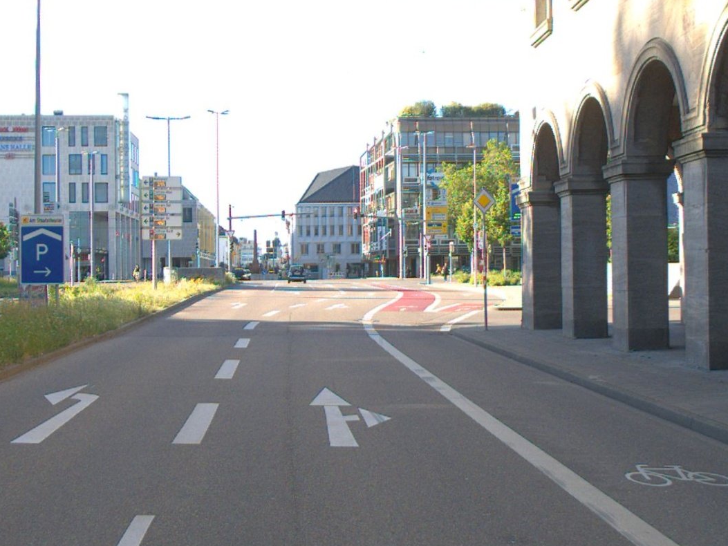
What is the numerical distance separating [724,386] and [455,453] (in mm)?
5144

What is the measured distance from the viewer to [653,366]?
15956mm

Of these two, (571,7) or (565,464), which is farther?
(571,7)

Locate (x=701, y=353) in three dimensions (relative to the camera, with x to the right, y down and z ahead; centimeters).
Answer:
(474, 108, 1592)

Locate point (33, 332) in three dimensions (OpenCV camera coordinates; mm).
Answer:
(-5363, 914, 17910)

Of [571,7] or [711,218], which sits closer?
[711,218]

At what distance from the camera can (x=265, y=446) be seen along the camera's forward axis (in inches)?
383

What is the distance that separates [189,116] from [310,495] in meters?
50.9

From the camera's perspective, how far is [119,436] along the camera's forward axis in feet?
33.4

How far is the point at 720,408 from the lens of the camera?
1158 centimetres

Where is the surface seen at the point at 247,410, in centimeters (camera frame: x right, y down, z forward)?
(-127, 143, 1222)

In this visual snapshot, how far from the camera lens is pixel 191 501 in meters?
7.42

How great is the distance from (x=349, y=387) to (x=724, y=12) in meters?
6.79

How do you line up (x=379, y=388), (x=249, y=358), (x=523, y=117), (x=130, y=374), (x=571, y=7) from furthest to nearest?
(x=523, y=117)
(x=571, y=7)
(x=249, y=358)
(x=130, y=374)
(x=379, y=388)

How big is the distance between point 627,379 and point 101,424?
23.1 feet

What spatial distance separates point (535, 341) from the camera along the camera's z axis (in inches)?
855

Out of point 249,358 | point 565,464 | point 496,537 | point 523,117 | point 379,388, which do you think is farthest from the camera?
point 523,117

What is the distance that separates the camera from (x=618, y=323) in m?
19.7

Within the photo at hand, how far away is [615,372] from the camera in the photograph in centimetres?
1557

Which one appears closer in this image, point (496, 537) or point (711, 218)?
point (496, 537)

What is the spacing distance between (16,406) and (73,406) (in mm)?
615

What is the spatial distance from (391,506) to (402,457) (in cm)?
196

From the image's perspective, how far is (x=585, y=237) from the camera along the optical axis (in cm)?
2266
